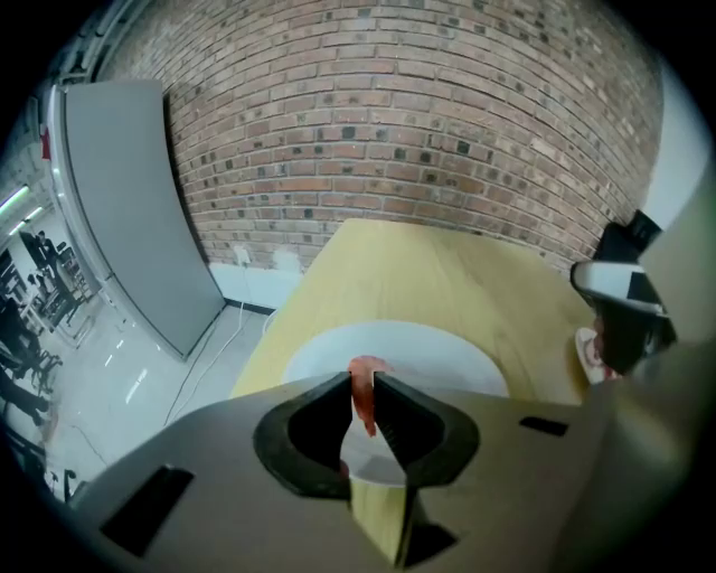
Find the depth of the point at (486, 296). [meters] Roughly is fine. 0.22
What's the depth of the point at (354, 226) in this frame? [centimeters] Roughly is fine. 40
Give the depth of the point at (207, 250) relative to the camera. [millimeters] 846
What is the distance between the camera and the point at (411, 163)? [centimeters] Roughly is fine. 47
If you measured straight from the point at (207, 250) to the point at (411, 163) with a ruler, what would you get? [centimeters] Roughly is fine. 121
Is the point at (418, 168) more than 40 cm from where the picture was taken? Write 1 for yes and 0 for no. 1
